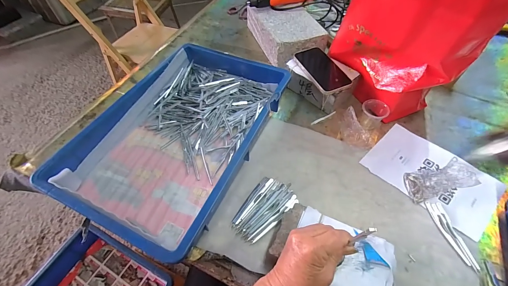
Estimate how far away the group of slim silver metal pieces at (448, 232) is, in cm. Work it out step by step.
Opposite edges: (433, 202), (476, 272)
True size: about 13.4 cm
Apparent size = sqrt((476 - 433)^2 + (272 - 202)^2) = 82 px
Focal length: about 240 px
Distance from the camera = focal length * true size / apparent size = 240 * 13.4 / 82 = 39.2 cm
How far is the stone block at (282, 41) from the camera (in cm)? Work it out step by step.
Opposite edges: (252, 35), (329, 35)
True size: about 22.1 cm
Apparent size = 329 - 252 = 77 px
Distance from the camera = focal length * true size / apparent size = 240 * 22.1 / 77 = 68.9 cm
